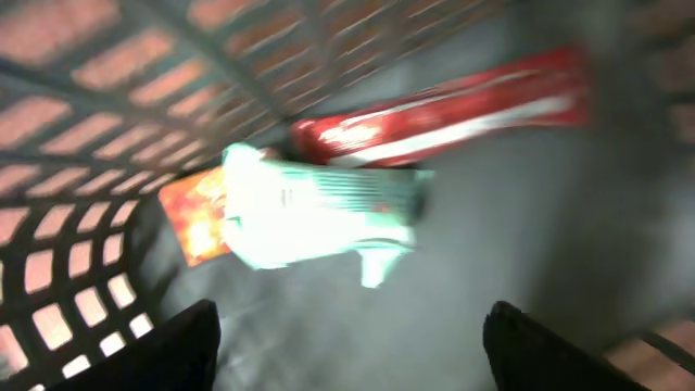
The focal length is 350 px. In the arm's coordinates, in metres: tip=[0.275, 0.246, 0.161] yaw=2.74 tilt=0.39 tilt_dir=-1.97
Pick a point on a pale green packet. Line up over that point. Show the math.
Pale green packet: pixel (315, 206)
Going straight down, the gripper lands at: (348, 245)
Gap right in the picture ≈ -0.018 m
Gap up in the picture ≈ 0.020 m
Picture right, in the arm's axes = (cos(yaw), sin(yaw)) = (cos(2.74), sin(2.74)) = (-0.920, 0.391)
Picture up, in the arm's axes = (-sin(yaw), cos(yaw)) = (-0.391, -0.920)
Move = gap right × picture right + gap up × picture up = -0.018 × (-0.920, 0.391) + 0.020 × (-0.391, -0.920) = (0.009, -0.025) m
Goal = tip + move = (0.275, 0.246) + (0.009, -0.025) = (0.284, 0.221) m
Length of the move = √(0.009² + (-0.025)²) = 0.027 m
Lined up before the move (within 0.02 m)? 0.027 ≥ 0.02, so no
